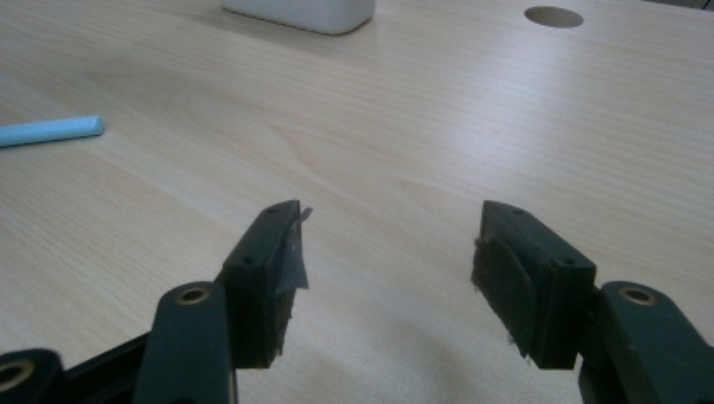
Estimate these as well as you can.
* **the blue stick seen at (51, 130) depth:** 20.2 cm
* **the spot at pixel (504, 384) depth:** 12.2 cm
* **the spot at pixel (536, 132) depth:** 21.3 cm
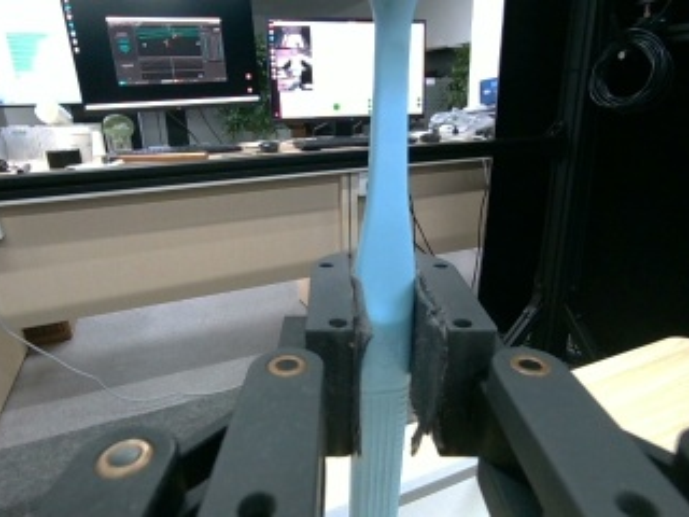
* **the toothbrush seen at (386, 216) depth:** 9.0 cm
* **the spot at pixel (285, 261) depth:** 157.0 cm
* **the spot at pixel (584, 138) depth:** 123.4 cm
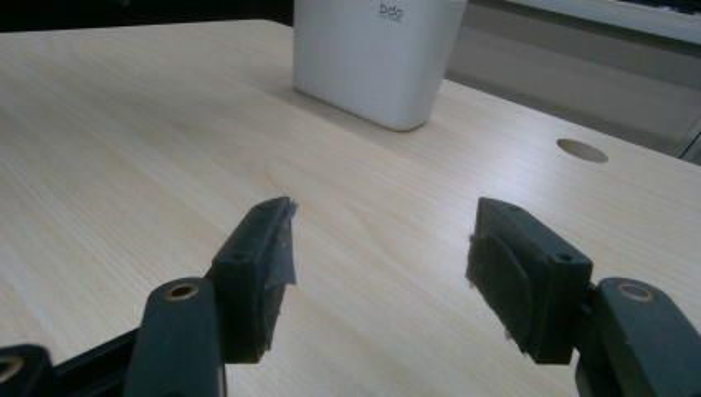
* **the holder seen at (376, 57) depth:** 29.8 cm
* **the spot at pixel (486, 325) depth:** 17.0 cm
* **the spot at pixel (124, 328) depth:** 14.1 cm
